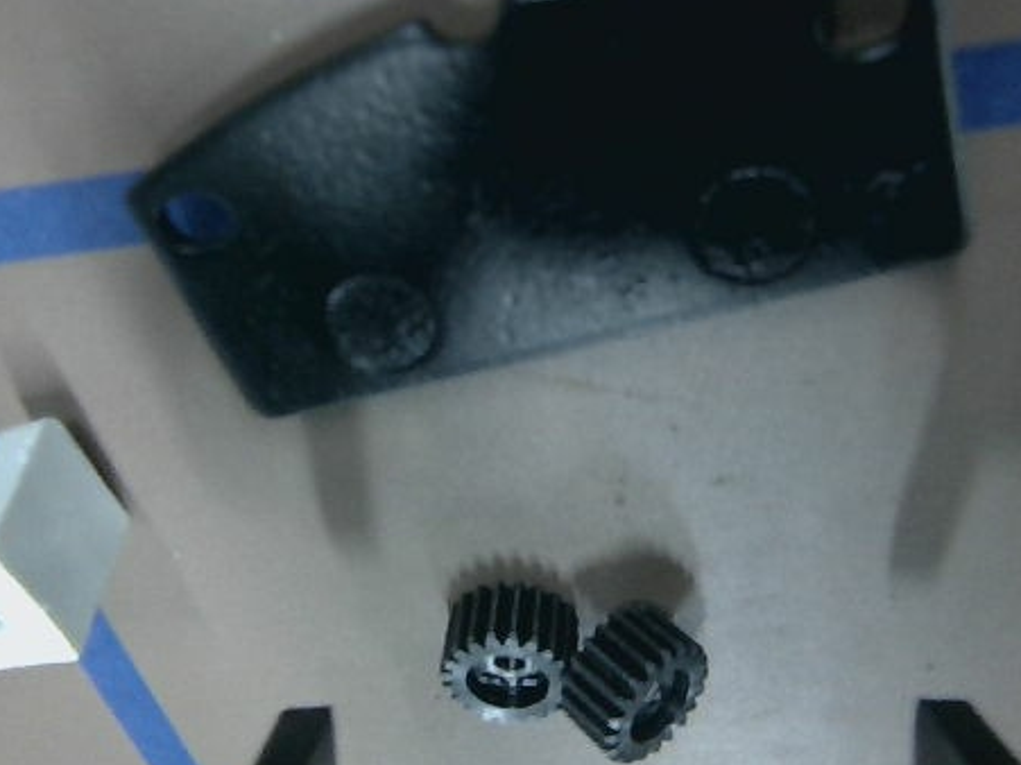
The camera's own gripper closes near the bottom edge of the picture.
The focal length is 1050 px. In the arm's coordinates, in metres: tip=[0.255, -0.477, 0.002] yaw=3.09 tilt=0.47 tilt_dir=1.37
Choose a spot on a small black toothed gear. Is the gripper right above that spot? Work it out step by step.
Small black toothed gear: at (635, 677)
Spot straight below the gripper: (619, 735)
Error right in the image ≈ 0.002 m
Error up in the image ≈ 0.010 m
Image right, in the arm's axes = (cos(yaw), sin(yaw)) = (cos(3.09), sin(3.09)) = (-0.999, 0.052)
Image up, in the arm's axes = (-sin(yaw), cos(yaw)) = (-0.052, -0.999)
Move = error right * image right + error up * image up = 0.002 * (-0.999, 0.052) + 0.010 * (-0.052, -0.999) = (-0.003, -0.010) m
Target = tip + move = (0.255, -0.477) + (-0.003, -0.010) = (0.252, -0.487) m
Length of the move = sqrt((-0.003)^2 + (-0.010)^2) = 0.010 m
Lined up (within 0.02 m)? 0.010 < 0.02, so yes
